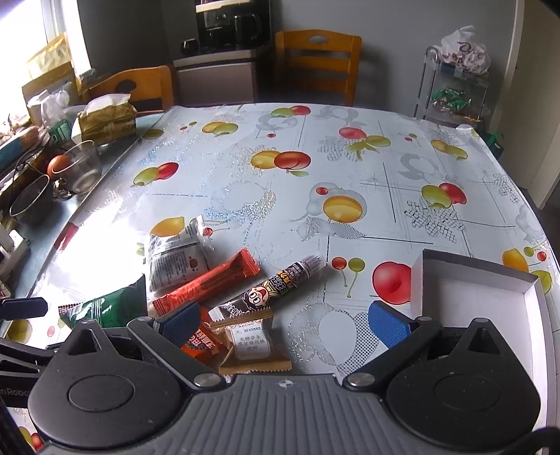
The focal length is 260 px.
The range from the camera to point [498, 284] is 24.0 cm.
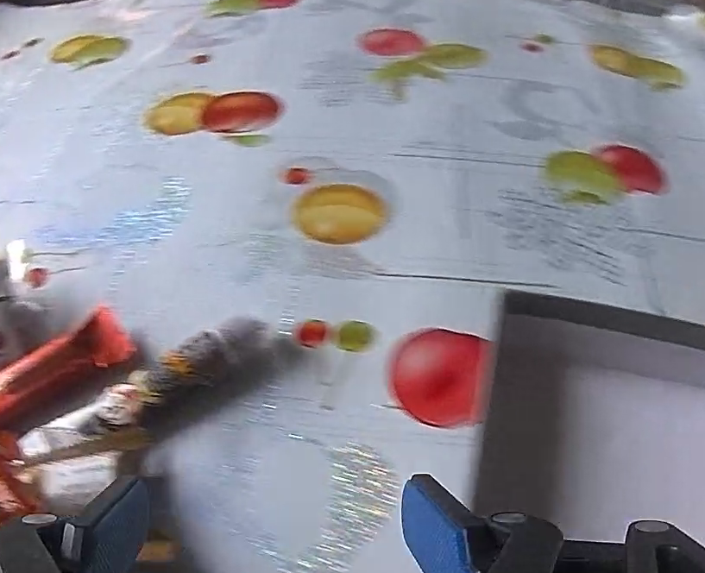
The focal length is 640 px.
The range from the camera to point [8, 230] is 37.6 cm.
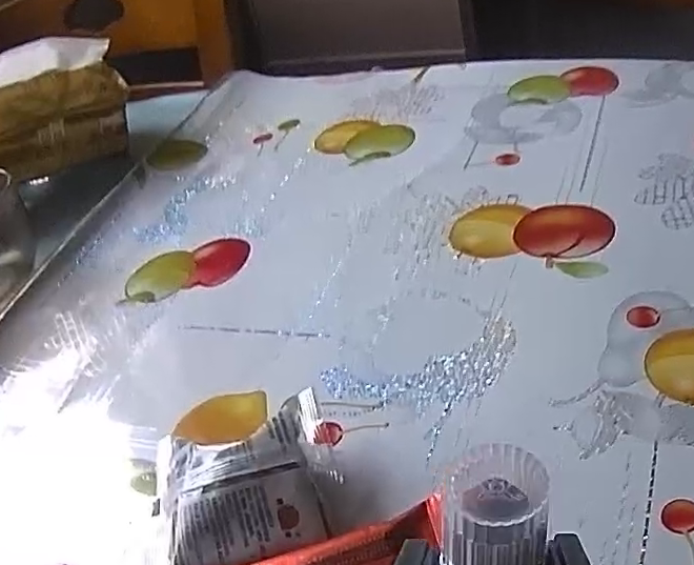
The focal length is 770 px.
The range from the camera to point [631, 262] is 42.1 cm.
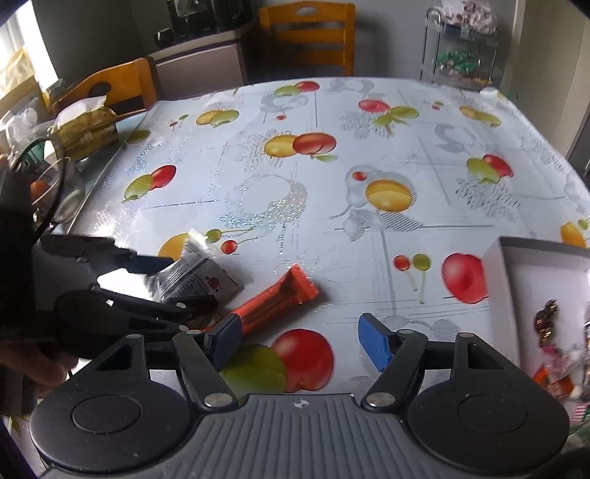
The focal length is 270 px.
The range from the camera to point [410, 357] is 7.4 cm.
